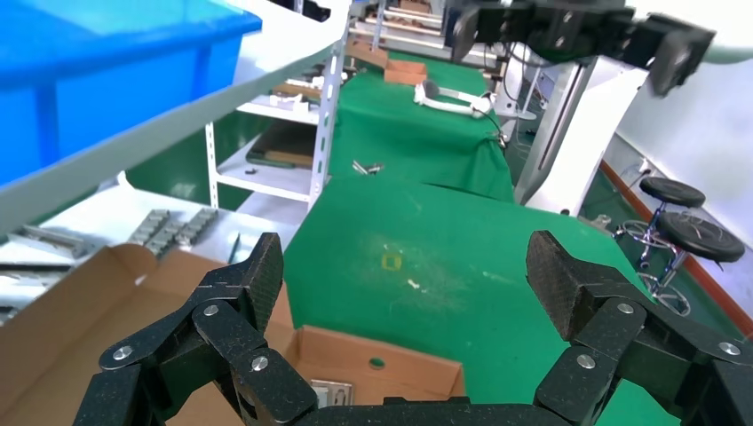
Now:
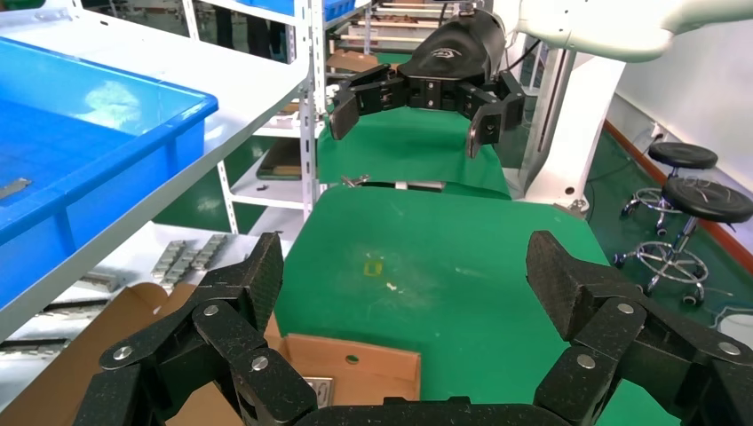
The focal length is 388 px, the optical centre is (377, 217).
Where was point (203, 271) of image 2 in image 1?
[189, 246]
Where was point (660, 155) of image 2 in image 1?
[651, 189]
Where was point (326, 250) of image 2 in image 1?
[338, 236]
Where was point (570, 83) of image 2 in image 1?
[581, 102]
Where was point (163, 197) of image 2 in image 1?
[184, 122]
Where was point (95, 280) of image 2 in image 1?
[57, 242]
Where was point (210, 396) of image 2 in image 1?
[210, 395]
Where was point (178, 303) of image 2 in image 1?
[169, 274]
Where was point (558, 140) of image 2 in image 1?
[559, 160]
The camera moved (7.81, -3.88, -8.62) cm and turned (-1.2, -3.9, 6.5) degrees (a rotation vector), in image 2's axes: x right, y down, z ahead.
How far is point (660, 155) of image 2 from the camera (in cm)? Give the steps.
In image 1: (651, 189)
Lens distortion: small
Corrected for the turn = (651, 189) rotated by (1.2, 3.9, -6.5) degrees = (688, 145)
Shift in x = 688 - 660 = 28 px
Pixels from centre = 688 - 377 = 311 px
Depth = (focal length * move right - pixels from centre * move ahead) / shift = (388 * 7.81 - 311 * (-8.62)) / 28 = (3030.28 - (-2680.82)) / 28 = 5711.1 / 28 = 204.0 cm
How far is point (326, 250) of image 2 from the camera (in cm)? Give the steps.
In image 1: (338, 236)
Lens distortion: small
Corrected for the turn = (338, 236) rotated by (1.2, 3.9, -6.5) degrees = (366, 231)
Shift in x = 366 - 326 = 40 px
Pixels from centre = 366 - 377 = -11 px
Depth = (focal length * move right - pixels from centre * move ahead) / shift = (388 * 7.81 - (-11) * (-8.62)) / 40 = (3030.28 - 94.82) / 40 = 2935.46 / 40 = 73.4 cm
